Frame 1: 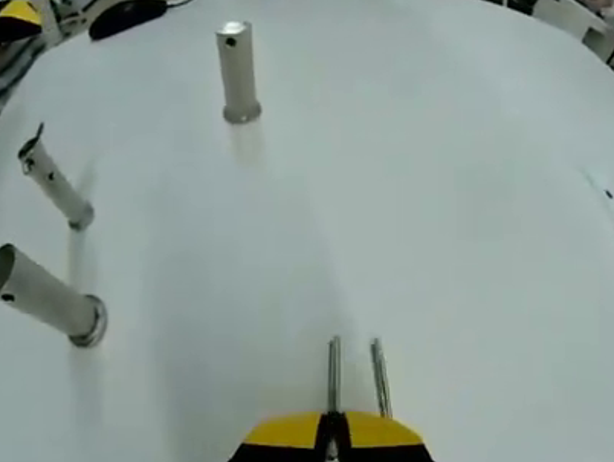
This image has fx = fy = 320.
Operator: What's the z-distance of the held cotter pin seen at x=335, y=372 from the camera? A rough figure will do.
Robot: 12 cm
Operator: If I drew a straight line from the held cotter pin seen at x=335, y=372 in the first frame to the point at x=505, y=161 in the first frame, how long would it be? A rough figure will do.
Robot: 19 cm
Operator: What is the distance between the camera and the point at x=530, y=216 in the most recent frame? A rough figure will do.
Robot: 18 cm
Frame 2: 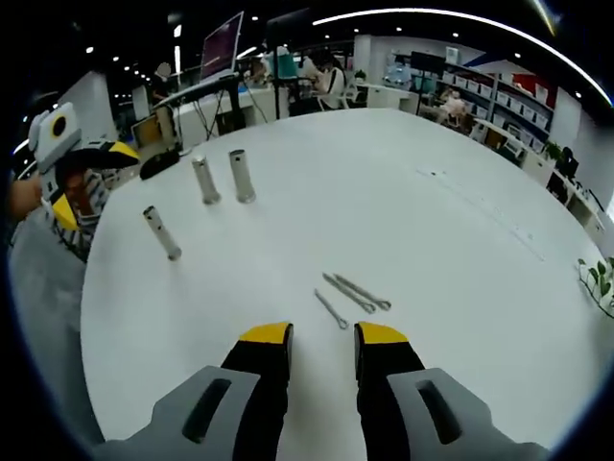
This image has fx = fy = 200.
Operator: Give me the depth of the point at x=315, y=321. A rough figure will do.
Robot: 14 cm
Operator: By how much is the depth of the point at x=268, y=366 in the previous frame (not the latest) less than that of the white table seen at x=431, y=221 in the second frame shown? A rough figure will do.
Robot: 10 cm
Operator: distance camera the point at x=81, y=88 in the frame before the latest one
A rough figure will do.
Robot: 25 cm
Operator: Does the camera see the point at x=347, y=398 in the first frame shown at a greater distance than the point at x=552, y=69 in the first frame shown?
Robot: no
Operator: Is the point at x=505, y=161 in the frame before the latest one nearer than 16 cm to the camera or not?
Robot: no
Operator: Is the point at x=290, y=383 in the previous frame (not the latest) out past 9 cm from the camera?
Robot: yes
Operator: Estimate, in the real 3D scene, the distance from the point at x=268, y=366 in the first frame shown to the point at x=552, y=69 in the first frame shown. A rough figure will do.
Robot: 52 cm
